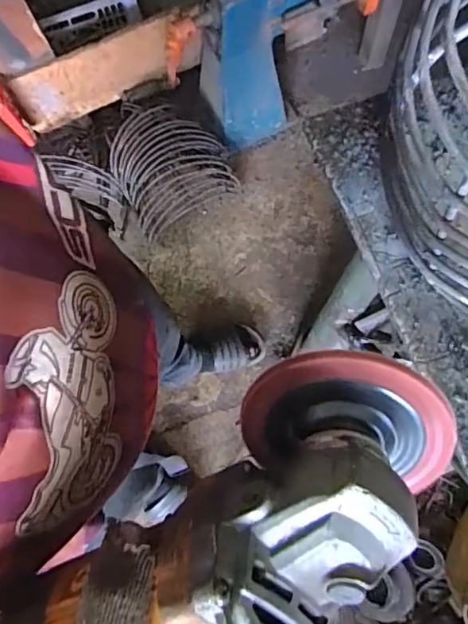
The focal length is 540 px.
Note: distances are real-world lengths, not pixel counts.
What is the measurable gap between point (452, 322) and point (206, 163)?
98.9 cm

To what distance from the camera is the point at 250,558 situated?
0.204 m

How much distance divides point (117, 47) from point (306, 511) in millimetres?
1211

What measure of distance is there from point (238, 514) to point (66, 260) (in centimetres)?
15.2

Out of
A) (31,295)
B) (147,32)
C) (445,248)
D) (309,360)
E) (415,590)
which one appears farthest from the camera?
(147,32)

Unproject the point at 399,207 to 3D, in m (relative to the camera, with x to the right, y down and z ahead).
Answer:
(0.116, -0.073, 0.373)

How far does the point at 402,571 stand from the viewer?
106.1 cm

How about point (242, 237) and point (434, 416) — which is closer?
point (434, 416)

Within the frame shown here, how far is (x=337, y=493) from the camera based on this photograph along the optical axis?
7.82 inches

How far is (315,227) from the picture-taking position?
1330 mm

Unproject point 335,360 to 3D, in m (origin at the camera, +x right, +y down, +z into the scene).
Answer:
(0.043, 0.020, 0.228)

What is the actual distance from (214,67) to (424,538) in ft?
3.589

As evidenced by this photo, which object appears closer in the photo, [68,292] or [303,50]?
[68,292]

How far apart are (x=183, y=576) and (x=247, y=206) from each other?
120.6cm

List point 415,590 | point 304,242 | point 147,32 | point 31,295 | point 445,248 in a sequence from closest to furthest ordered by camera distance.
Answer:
point 31,295, point 445,248, point 415,590, point 147,32, point 304,242

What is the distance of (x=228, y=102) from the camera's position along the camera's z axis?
4.135ft

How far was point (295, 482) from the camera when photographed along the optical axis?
210 millimetres

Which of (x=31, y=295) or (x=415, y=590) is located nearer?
(x=31, y=295)

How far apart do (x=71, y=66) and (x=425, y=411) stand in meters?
1.188

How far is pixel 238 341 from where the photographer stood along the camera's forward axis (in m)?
1.262

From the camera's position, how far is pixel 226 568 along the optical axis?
8.01 inches

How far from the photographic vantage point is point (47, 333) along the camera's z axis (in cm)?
25.8

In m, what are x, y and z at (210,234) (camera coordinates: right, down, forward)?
(-0.055, -0.193, 1.349)
